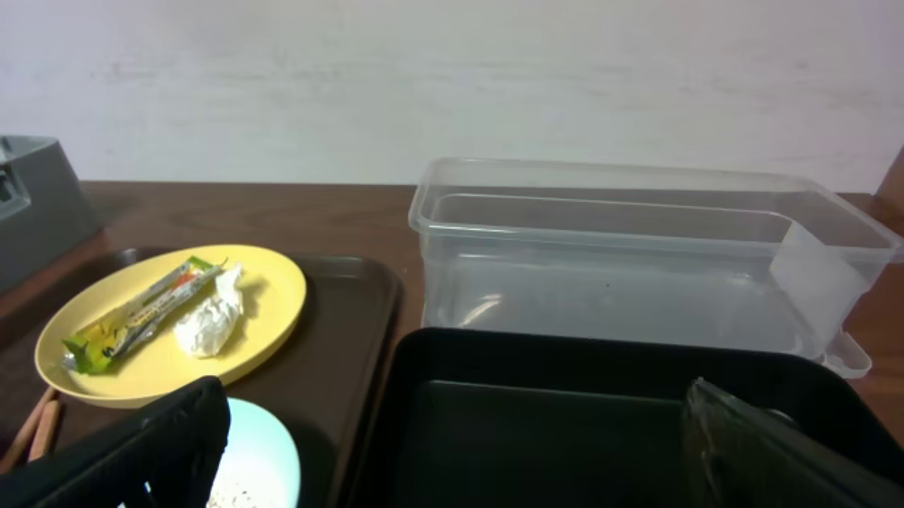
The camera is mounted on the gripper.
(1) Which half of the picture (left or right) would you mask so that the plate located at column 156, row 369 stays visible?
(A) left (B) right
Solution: (B) right
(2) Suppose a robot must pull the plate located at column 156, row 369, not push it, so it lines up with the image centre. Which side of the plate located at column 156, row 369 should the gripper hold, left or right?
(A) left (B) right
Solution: (B) right
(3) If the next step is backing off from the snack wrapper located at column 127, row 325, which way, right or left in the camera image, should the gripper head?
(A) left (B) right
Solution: (B) right
